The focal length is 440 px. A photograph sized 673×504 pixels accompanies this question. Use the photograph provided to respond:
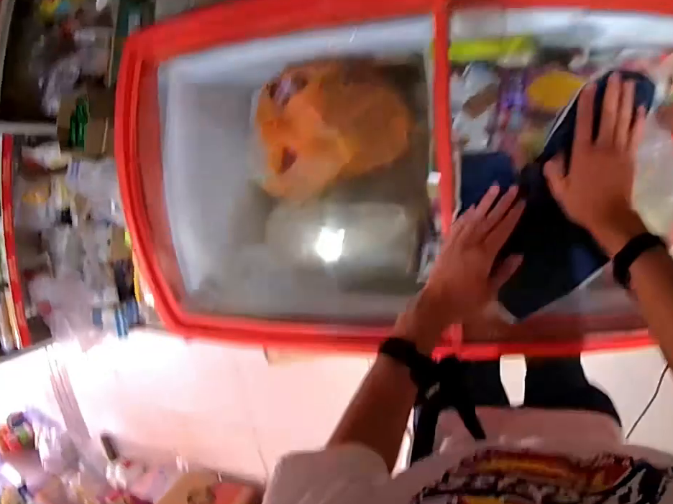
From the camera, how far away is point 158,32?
2.466 feet

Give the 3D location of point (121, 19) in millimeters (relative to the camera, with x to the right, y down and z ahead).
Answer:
(-946, -861, 1462)

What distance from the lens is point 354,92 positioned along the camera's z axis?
30.00 inches

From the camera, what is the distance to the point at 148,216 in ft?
2.570

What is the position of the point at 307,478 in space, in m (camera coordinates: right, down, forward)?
(-0.045, 0.235, 0.421)

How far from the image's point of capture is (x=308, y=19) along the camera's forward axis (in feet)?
2.571

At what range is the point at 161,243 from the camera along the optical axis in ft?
2.656

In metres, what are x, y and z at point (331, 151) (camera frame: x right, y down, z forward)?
(-0.011, -0.175, 0.772)

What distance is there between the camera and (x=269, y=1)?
0.797m

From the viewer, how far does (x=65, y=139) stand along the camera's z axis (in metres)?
1.545

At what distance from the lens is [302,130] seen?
2.519 feet

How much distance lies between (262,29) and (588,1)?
24.15 inches

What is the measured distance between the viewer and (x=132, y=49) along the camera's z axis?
72.3 cm
